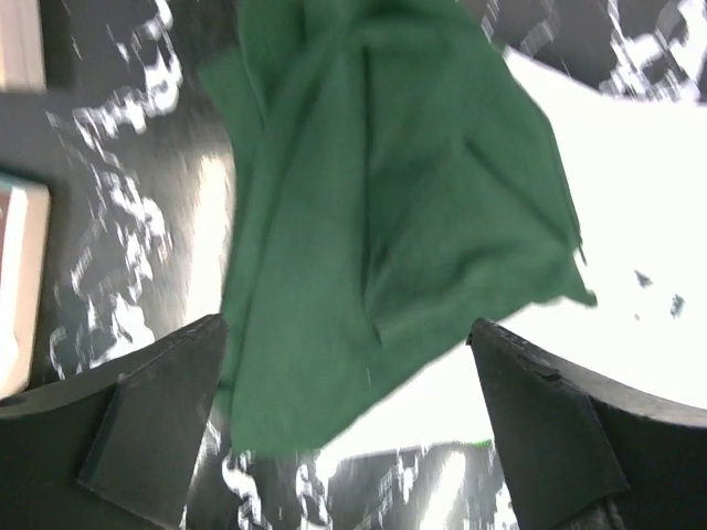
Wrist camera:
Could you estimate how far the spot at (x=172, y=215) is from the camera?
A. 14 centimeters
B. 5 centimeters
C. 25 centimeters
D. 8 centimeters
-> C. 25 centimeters
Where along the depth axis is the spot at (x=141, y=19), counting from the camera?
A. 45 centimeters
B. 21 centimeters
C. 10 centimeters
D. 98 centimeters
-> B. 21 centimeters
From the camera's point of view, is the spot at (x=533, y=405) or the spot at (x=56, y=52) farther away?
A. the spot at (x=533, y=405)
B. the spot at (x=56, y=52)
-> B. the spot at (x=56, y=52)
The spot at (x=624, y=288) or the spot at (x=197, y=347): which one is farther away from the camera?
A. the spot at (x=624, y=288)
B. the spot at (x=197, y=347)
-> A. the spot at (x=624, y=288)
